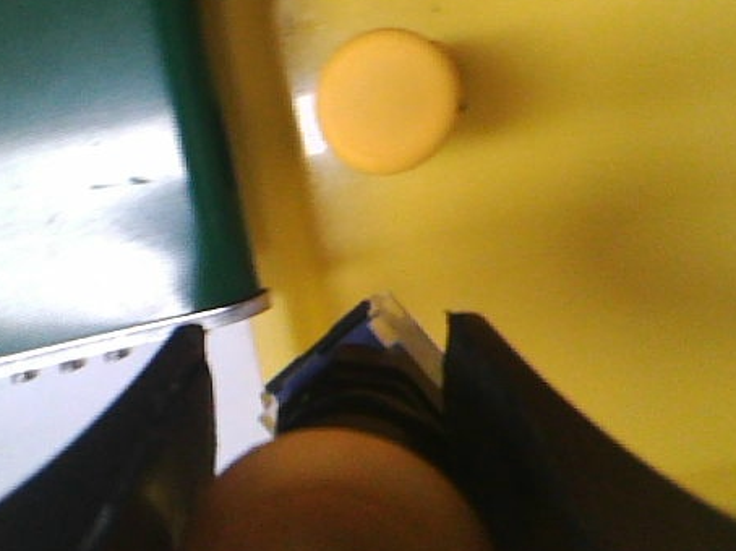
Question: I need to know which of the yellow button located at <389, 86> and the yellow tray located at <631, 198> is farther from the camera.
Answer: yellow tray

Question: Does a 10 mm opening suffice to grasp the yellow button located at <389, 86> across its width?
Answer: Nope

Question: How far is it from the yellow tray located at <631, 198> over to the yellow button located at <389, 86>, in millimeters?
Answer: 119

